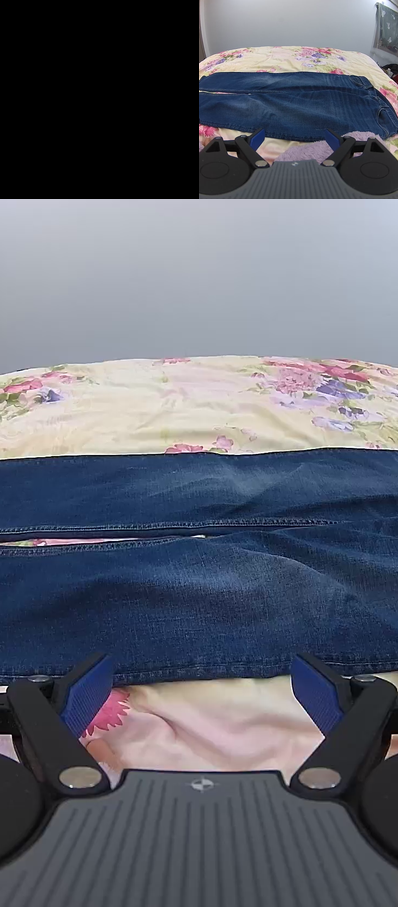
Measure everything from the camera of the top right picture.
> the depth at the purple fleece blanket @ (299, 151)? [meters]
0.216 meters
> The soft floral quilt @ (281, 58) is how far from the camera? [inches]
30.0 inches
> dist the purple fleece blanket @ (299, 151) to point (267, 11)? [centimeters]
233.9 centimeters
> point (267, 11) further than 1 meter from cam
yes
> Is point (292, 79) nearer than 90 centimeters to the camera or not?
yes
